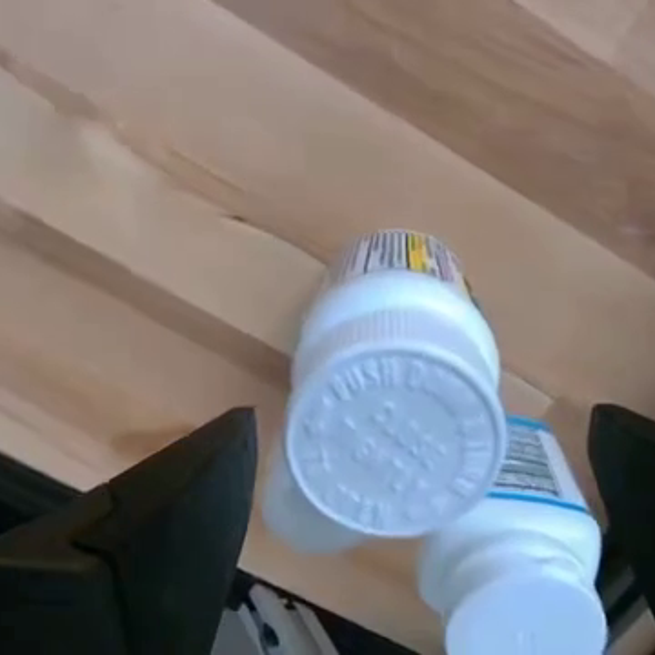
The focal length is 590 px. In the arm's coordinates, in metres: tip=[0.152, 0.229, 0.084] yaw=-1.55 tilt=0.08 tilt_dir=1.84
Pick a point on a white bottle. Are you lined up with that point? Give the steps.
White bottle: at (506, 570)
Going straight down, the gripper lands at: (432, 431)
Error right in the image ~ 0.019 m
Error up in the image ~ -0.045 m
Image right, in the arm's axes = (cos(yaw), sin(yaw)) = (cos(-1.55), sin(-1.55)) = (0.021, -1.000)
Image up, in the arm's axes = (-sin(yaw), cos(yaw)) = (1.000, 0.021)
Move = error right * image right + error up * image up = 0.019 * (0.021, -1.000) + (-0.045) * (1.000, 0.021) = (-0.045, -0.020) m
New position = tip + move = (0.152, 0.229) + (-0.045, -0.020) = (0.107, 0.209) m
Distance to move = sqrt((-0.045)**2 + (-0.020)**2) = 0.049 m
Lined up (within 0.02 m)? 0.049 >= 0.02, so no
